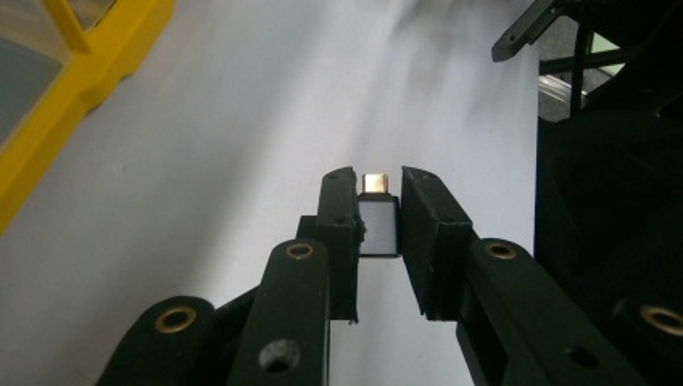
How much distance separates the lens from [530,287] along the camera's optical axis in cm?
6.2

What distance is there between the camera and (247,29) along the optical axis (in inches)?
9.00

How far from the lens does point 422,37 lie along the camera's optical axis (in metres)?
0.266

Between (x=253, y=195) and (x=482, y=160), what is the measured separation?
156 millimetres

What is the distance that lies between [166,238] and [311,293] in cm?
13.8

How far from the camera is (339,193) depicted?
0.309ft

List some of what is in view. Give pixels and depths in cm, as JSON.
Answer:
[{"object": "small silver adapter", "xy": [376, 222], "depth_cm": 10.6}]

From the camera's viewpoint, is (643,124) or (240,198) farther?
(643,124)

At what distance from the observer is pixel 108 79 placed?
0.566 feet

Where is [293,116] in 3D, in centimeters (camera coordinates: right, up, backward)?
(-2.8, 4.7, -21.6)

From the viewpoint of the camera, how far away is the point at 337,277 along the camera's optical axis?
8.1 centimetres

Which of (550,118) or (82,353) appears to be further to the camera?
(550,118)

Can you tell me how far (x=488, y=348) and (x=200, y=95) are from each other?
19.5cm

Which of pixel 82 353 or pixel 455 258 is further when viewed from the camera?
pixel 82 353

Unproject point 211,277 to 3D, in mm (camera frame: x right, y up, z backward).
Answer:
(-64, -42, -173)

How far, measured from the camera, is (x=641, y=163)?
0.839 ft

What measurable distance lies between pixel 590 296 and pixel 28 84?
32.0cm

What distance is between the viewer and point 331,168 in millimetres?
211
